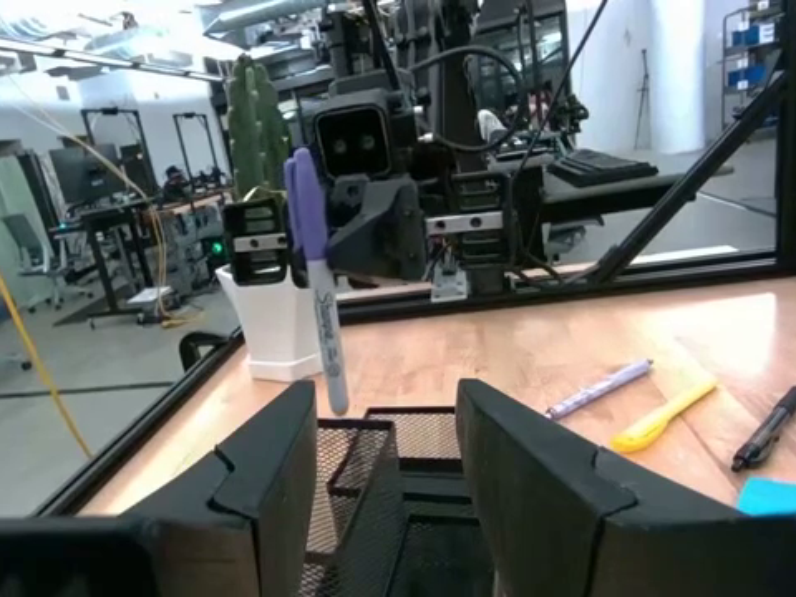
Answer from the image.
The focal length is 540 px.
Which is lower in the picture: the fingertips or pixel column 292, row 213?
In the picture, the fingertips appear lower than pixel column 292, row 213.
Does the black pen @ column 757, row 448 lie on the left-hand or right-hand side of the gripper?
Right.
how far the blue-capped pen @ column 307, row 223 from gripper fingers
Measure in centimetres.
Looks like 16.3 cm.
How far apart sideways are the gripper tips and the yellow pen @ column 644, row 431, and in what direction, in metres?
Just about 0.227 m to the right.
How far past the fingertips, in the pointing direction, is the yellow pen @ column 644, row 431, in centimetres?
25.4 cm or so.
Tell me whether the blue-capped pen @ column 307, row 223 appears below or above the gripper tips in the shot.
In the shot, the blue-capped pen @ column 307, row 223 is above the gripper tips.
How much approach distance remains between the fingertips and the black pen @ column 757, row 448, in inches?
Approximately 8.2 in.
